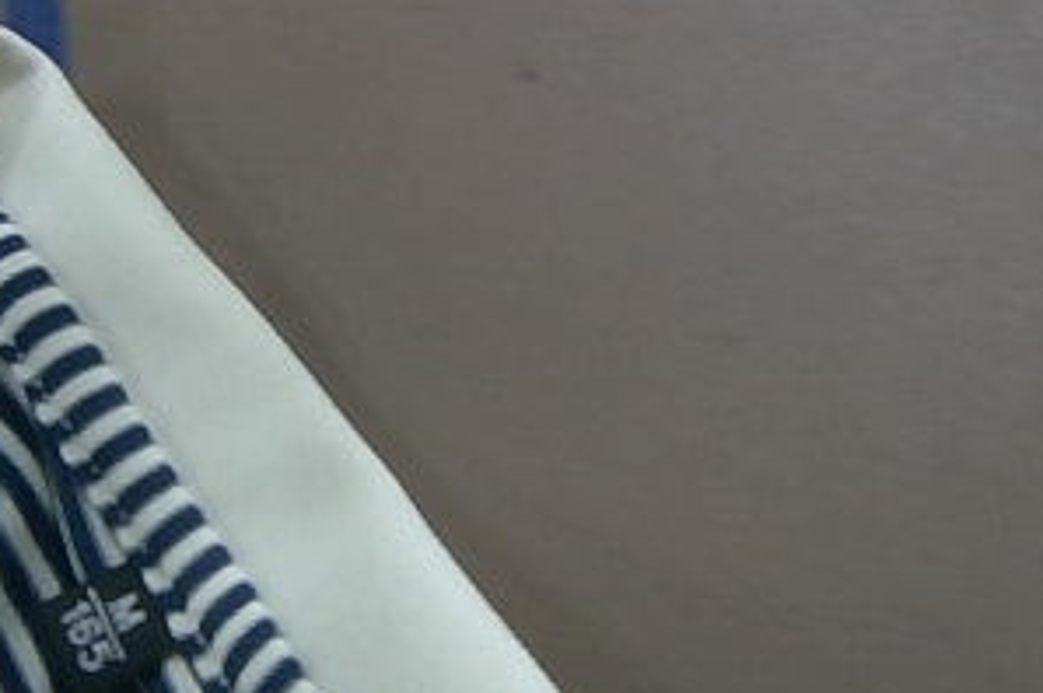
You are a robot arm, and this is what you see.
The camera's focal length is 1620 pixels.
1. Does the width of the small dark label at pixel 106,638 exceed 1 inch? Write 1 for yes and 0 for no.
0
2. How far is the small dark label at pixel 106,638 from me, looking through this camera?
0.185 meters
